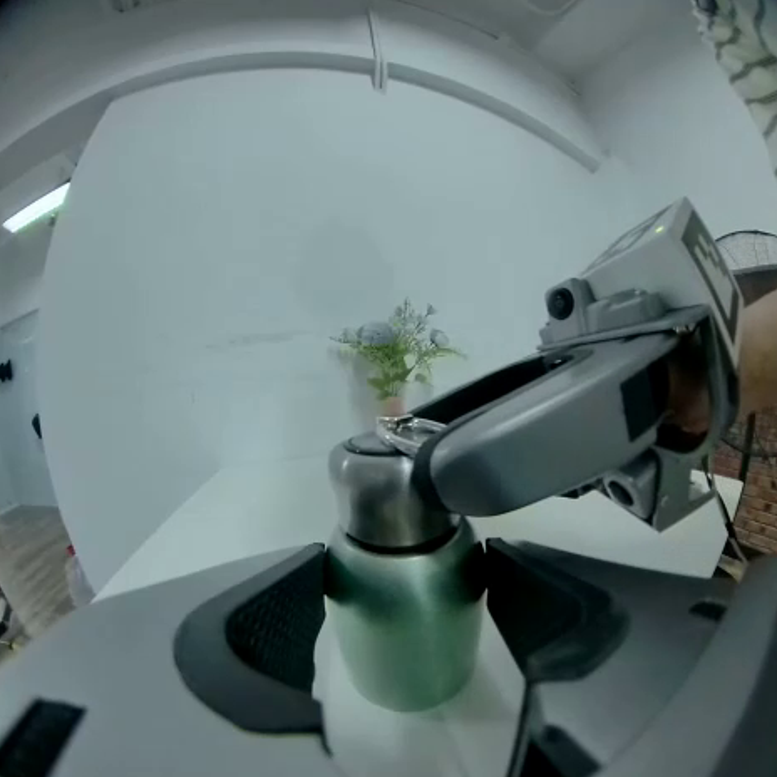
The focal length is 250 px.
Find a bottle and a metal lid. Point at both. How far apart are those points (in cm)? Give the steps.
Bottle: pixel (402, 583), depth ≈ 9.0 cm
Metal lid: pixel (384, 511), depth ≈ 9.2 cm
Gap across the image ≈ 3.1 cm
Depth gap = 9.2 - 9.0 = 0.2 cm
Straight-line distance = sqrt(gap across the image^2 + depth gap^2) = sqrt(3.1^2 + 0.2^2) = 3.1 cm
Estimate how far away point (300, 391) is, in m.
0.547
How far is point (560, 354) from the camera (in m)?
0.119
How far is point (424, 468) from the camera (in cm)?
6.9
